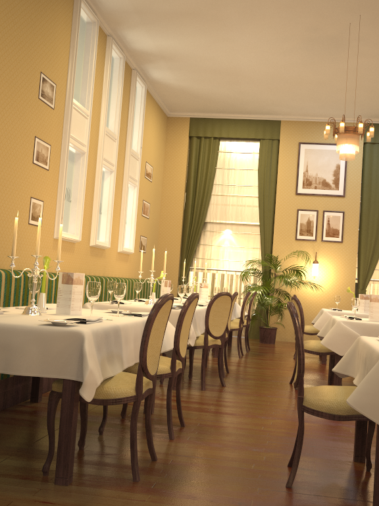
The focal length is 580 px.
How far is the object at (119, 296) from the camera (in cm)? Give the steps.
Edges: (120, 282), (117, 315)
Actual span ≈ 22.9 cm
Apparent span = √((120 − 117)² + (315 − 282)²) = 33 px
Depth = focal length × actual span / apparent span = 580 × 22.9 / 33 = 402.5 cm
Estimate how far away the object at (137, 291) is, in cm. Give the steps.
Edges: (140, 280), (136, 300)
Actual span ≈ 22.9 cm
Apparent span = √((140 − 136)² + (300 − 280)²) = 20 px
Depth = focal length × actual span / apparent span = 580 × 22.9 / 20 = 664.1 cm
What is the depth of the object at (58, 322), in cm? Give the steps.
Edges: (42, 321), (78, 321)
Actual span ≈ 18.6 cm
Apparent span = 78 − 42 = 36 px
Depth = focal length × actual span / apparent span = 580 × 18.6 / 36 = 299.7 cm
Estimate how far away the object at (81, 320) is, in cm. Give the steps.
Edges: (64, 319), (103, 319)
Actual span ≈ 21.8 cm
Apparent span = 103 − 64 = 39 px
Depth = focal length × actual span / apparent span = 580 × 21.8 / 39 = 324.2 cm
